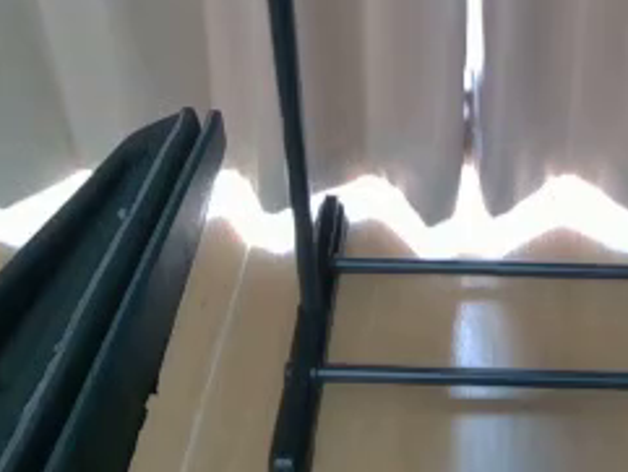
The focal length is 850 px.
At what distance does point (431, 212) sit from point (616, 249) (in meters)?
0.244

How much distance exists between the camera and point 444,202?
1.100m

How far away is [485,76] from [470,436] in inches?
15.80

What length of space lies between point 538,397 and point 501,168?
289 mm

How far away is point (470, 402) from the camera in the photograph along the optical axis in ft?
3.104

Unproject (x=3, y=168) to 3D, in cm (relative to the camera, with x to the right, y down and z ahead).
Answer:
(-39.4, -9.2, 118.9)

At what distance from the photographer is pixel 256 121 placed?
1.067 meters

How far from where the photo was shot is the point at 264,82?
1015 mm

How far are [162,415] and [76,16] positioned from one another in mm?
456

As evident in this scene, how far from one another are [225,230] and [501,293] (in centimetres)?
36.8

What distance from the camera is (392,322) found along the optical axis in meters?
1.039

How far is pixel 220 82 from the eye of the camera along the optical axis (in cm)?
107.3

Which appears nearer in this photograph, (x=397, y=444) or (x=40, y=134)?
(x=397, y=444)

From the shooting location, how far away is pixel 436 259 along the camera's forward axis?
1081mm

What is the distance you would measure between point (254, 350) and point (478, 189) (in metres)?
0.345

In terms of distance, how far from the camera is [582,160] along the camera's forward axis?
1.055m

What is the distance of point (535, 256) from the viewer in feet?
3.532

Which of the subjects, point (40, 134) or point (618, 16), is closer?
point (618, 16)

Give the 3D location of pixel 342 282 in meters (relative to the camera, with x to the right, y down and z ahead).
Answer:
(0.038, 0.056, 1.084)

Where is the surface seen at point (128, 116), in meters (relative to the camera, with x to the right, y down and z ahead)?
(-0.222, -0.149, 1.093)

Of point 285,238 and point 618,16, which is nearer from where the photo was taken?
point 618,16
